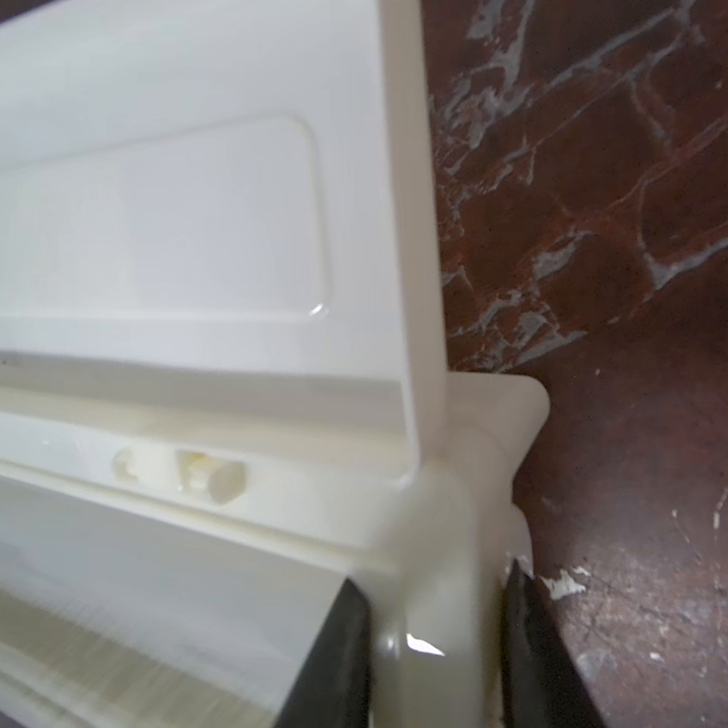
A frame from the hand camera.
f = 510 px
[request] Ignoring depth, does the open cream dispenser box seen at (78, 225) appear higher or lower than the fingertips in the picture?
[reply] Higher.
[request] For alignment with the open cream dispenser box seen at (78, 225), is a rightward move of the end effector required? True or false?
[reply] False.
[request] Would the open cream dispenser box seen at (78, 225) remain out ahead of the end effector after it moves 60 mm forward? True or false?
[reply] False.
